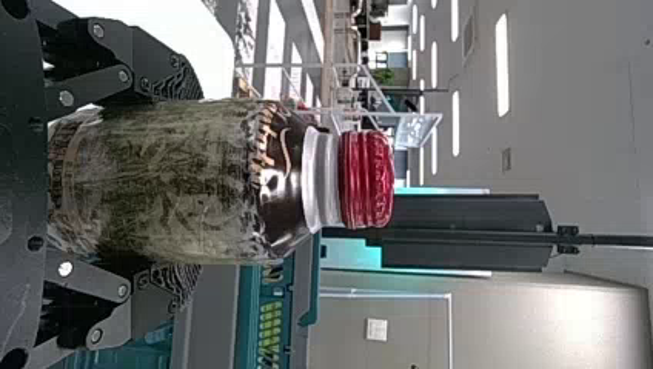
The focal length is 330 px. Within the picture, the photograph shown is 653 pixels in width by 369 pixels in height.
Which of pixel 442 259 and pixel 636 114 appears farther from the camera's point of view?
pixel 636 114

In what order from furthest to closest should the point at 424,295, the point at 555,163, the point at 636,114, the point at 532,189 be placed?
the point at 532,189, the point at 555,163, the point at 636,114, the point at 424,295

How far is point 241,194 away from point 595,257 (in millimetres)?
3004

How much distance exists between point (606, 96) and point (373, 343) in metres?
2.481

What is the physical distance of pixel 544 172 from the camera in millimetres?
3140

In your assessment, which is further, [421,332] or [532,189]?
[532,189]

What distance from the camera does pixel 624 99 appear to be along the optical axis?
229.4 cm

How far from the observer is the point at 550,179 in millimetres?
3022

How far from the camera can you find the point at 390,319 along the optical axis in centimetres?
212.0

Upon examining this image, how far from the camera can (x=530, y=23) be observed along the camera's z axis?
12.277 feet

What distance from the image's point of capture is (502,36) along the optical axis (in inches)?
171.15

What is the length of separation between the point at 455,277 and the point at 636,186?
4.277ft

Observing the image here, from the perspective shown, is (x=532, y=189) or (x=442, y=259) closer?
(x=442, y=259)

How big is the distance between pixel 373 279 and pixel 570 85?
2482 mm

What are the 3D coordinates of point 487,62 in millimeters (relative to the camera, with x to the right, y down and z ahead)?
(2354, -1775, 4851)

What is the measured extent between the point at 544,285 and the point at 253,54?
2.854m

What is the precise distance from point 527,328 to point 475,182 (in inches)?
119.38

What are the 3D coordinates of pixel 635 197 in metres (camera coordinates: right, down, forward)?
(1.977, 0.092, 2.116)

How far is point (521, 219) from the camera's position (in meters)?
1.412

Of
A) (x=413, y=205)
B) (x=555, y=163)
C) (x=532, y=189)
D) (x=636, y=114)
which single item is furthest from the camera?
(x=532, y=189)

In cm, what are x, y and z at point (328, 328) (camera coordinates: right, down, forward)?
(1.4, 94.8, 216.9)

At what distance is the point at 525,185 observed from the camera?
3.424 m

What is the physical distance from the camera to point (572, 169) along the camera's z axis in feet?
9.009
